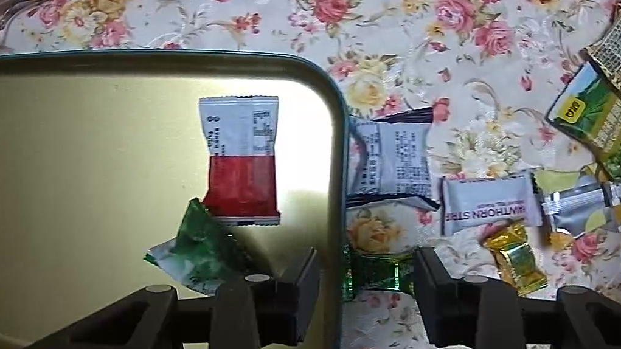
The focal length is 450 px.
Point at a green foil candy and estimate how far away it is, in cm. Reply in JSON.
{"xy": [375, 272], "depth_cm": 25.1}
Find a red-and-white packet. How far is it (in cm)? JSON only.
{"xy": [240, 161], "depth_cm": 24.8}
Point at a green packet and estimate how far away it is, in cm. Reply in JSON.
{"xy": [600, 121], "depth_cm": 27.1}
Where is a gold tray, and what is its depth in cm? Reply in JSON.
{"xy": [62, 181], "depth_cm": 24.2}
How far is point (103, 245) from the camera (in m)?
0.242
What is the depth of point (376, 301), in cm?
25.9
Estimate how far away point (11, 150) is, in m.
0.238
